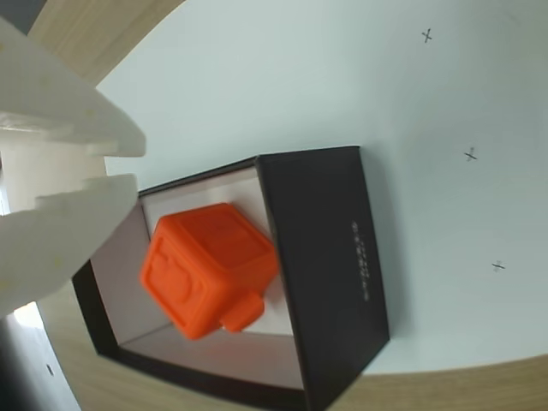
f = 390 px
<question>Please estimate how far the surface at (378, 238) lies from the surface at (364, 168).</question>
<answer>47 millimetres</answer>
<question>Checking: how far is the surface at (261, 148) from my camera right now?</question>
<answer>287 millimetres</answer>
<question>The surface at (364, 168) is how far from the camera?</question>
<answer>245 millimetres</answer>
